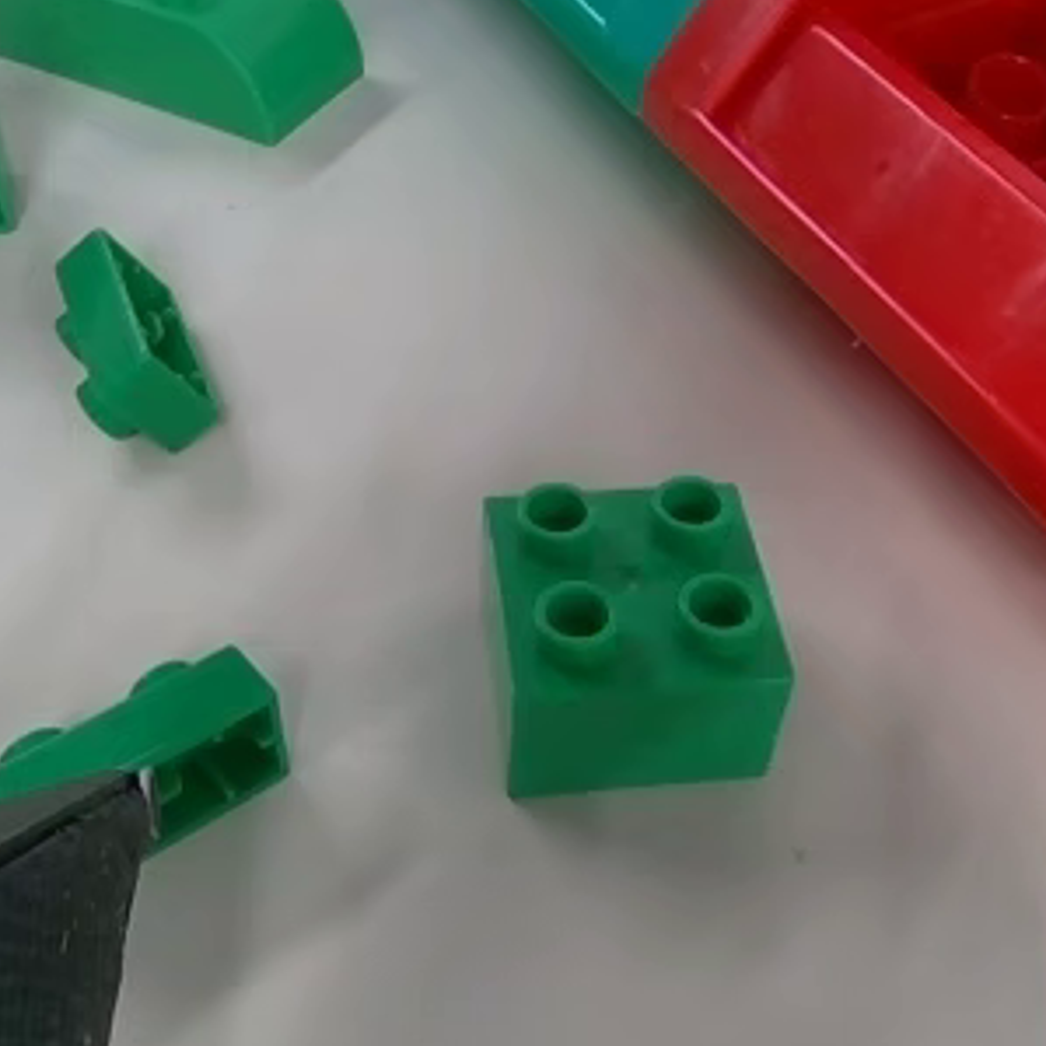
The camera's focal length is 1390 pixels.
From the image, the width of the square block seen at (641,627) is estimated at 1.2 in.
